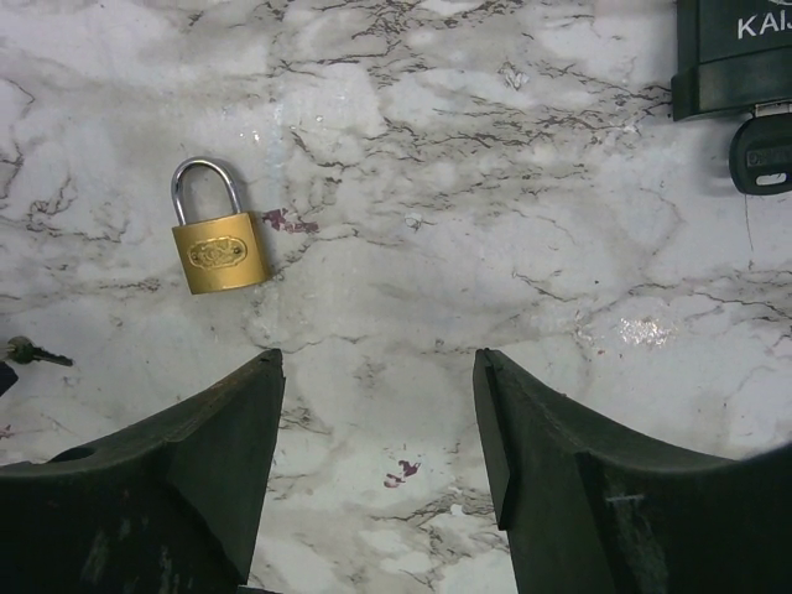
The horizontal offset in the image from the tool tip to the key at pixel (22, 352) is 19 cm left.
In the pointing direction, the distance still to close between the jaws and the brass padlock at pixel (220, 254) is 7 cm.
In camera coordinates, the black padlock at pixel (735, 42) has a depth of 16 cm.
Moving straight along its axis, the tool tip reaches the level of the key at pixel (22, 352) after 6 cm.
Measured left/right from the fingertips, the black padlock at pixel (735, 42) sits 12 cm right.
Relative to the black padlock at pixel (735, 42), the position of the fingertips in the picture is lower.
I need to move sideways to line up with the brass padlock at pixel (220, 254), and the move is 7 cm left.
